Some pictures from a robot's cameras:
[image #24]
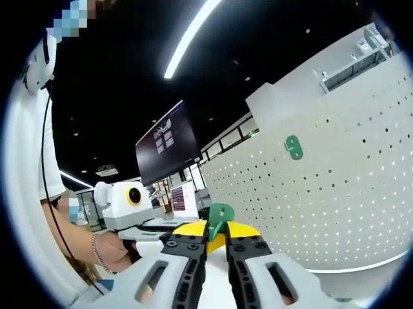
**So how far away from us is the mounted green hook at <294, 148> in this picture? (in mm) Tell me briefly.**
The camera is 217 mm from the mounted green hook at <294, 148>.

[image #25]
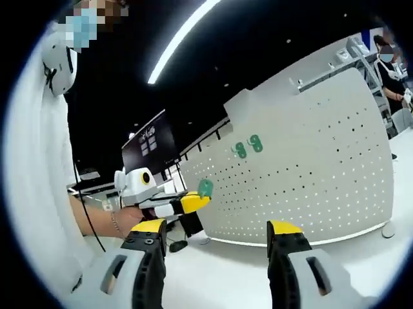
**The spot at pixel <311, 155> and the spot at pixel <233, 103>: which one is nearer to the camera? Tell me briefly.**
The closer one is the spot at pixel <311, 155>.

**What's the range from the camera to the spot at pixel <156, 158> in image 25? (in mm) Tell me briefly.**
The camera is 817 mm from the spot at pixel <156, 158> in image 25.

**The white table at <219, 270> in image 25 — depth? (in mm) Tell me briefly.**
The camera is 303 mm from the white table at <219, 270> in image 25.

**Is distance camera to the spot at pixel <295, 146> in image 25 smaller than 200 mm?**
no

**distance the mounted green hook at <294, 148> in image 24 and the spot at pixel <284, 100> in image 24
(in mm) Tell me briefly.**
About 2705 mm.

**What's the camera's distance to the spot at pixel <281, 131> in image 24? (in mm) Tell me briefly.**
I'd say 232 mm.

